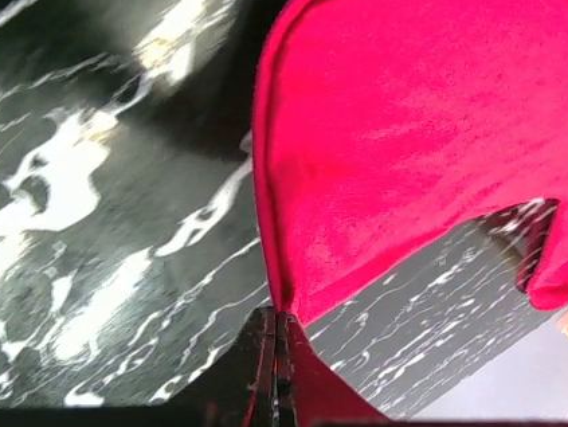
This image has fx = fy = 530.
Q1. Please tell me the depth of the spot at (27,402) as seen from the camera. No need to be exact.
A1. 8 inches.

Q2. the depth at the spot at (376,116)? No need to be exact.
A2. 7 inches.

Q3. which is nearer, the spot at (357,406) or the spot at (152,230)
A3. The spot at (357,406).

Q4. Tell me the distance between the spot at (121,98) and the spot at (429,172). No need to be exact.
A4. 5 inches.

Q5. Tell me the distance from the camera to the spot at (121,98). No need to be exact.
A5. 5 inches.

